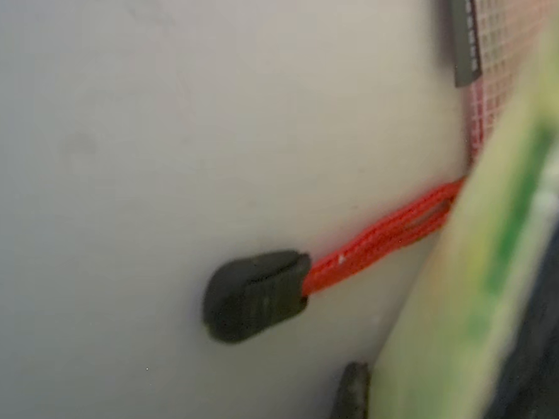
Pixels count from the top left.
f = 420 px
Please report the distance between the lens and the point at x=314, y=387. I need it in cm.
9 cm.

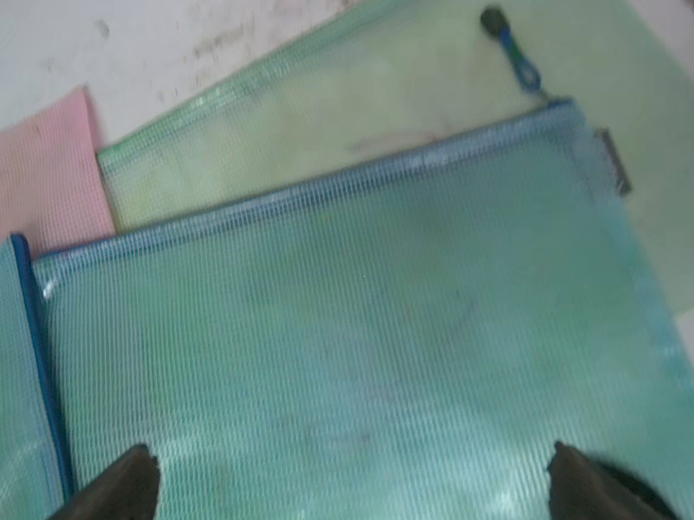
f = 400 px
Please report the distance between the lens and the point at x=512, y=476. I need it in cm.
20 cm.

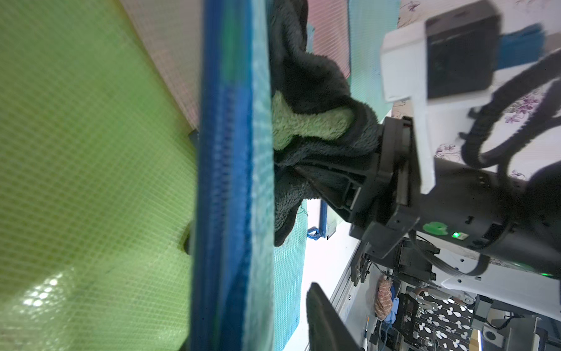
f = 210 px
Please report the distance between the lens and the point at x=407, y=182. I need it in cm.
15 cm.

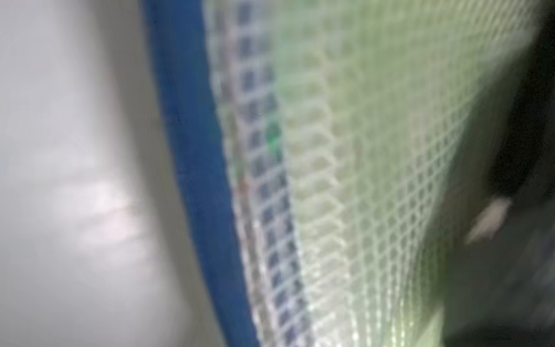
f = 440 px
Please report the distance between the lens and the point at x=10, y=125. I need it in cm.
4 cm.

